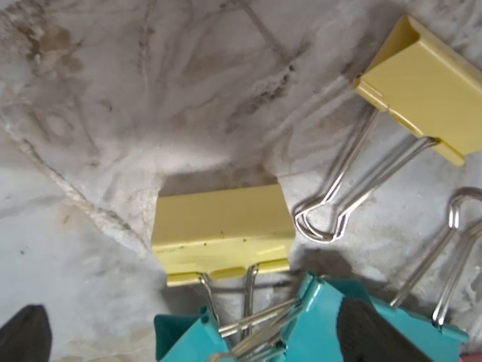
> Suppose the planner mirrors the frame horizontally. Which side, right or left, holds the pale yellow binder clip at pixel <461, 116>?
left
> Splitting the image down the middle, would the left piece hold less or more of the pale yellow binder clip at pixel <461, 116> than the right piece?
less
